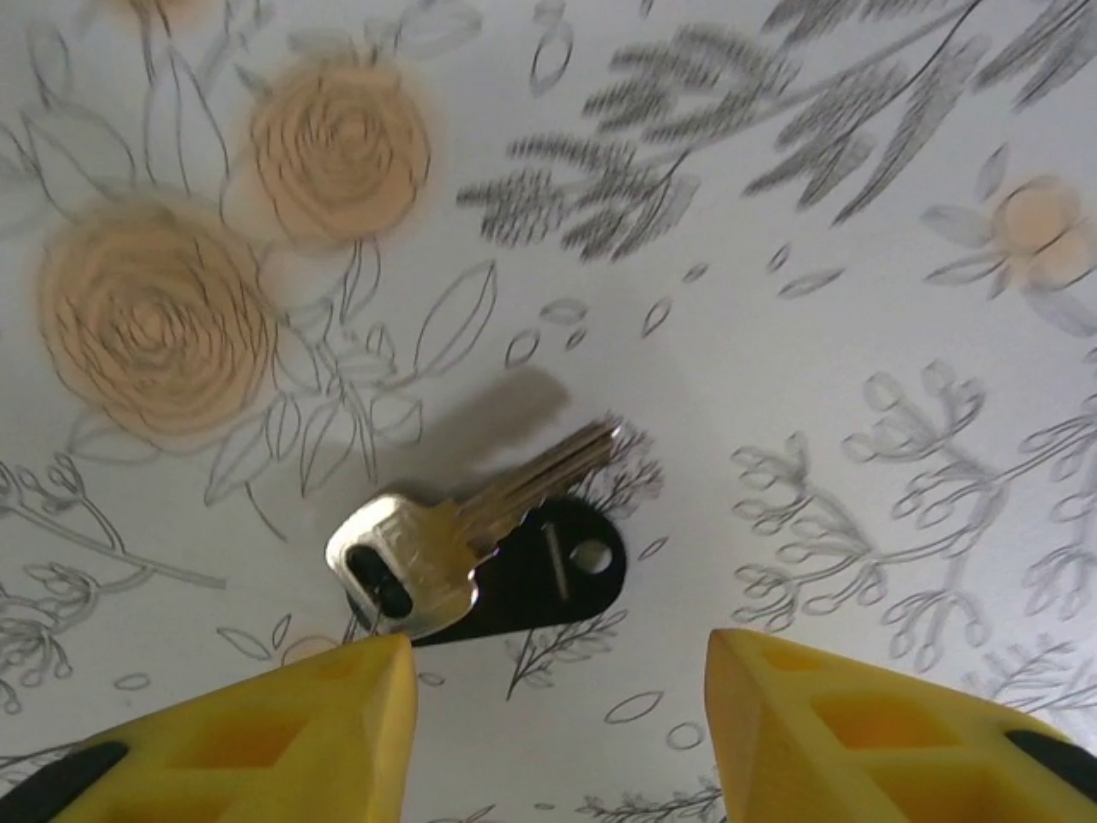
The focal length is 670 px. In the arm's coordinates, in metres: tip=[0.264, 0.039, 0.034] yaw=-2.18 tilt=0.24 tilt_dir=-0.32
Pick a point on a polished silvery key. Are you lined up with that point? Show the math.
Polished silvery key: at (405, 558)
Going straight down, the gripper lands at: (568, 598)
Gap right in the picture ~ -0.027 m
Gap up in the picture ~ 0.008 m
Picture right, in the arm's axes = (cos(yaw), sin(yaw)) = (cos(-2.18), sin(-2.18)) = (-0.572, -0.820)
Picture up, in the arm's axes = (-sin(yaw), cos(yaw)) = (0.820, -0.572)
Move = gap right * picture right + gap up * picture up = -0.027 * (-0.572, -0.820) + 0.008 * (0.820, -0.572) = (0.022, 0.018) m
Target = tip + move = (0.264, 0.039) + (0.022, 0.018) = (0.286, 0.057) m
Length of the move = sqrt(0.022**2 + 0.018**2) = 0.028 m
Lined up (within 0.02 m)? 0.028 >= 0.02, so no
